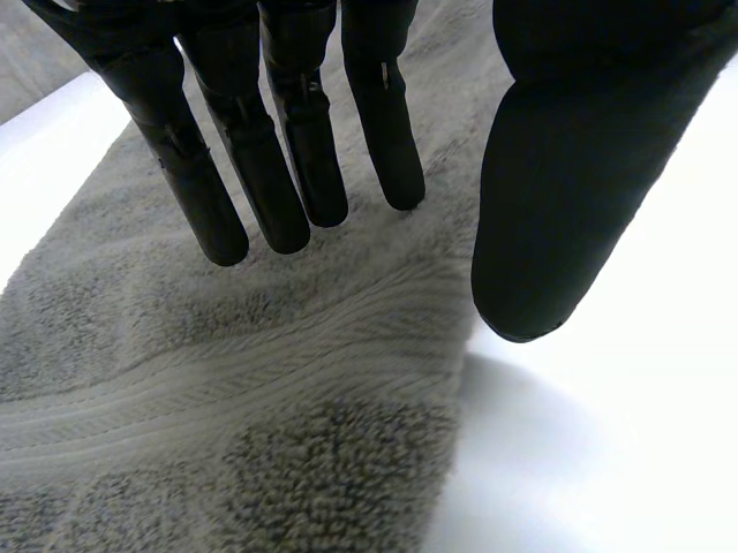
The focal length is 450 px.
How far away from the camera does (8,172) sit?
439mm

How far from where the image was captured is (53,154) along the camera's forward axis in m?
0.43

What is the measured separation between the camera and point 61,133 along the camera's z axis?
0.47 metres

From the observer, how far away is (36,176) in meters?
0.40

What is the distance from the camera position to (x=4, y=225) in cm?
34.8

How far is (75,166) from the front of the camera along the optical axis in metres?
0.39

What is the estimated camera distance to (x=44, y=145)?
46.0 centimetres

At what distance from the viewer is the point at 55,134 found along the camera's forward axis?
0.48 m
